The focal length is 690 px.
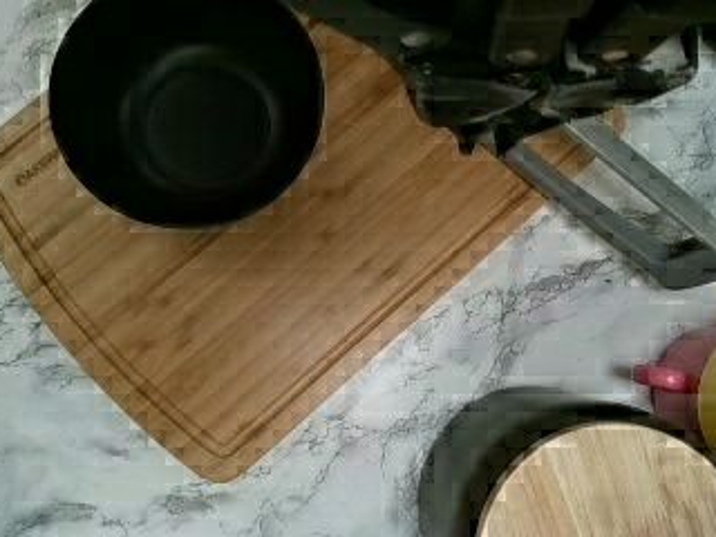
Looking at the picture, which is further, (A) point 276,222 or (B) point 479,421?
(A) point 276,222

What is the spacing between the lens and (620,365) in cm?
51.3

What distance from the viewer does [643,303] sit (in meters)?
0.517

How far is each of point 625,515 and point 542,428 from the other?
57 mm

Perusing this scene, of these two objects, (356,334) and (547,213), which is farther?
(547,213)

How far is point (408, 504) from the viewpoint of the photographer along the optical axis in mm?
495

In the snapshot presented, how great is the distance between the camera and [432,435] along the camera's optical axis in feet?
1.637

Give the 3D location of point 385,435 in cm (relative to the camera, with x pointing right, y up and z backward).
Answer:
(2.0, -12.0, -49.7)

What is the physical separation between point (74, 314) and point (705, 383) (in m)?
0.412

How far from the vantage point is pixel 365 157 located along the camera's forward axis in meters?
0.497

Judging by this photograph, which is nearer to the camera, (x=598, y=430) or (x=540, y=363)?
(x=598, y=430)

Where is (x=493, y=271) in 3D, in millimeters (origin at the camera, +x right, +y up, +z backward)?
(100, -2, -510)

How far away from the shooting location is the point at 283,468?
49.1 centimetres

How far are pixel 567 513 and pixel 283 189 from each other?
243mm

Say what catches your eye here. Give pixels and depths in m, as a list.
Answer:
- bowl (186,106): 0.491 m

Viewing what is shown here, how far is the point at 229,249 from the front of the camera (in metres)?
0.485

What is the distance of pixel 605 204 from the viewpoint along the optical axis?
1.665ft

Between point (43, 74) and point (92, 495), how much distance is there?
1.001 ft
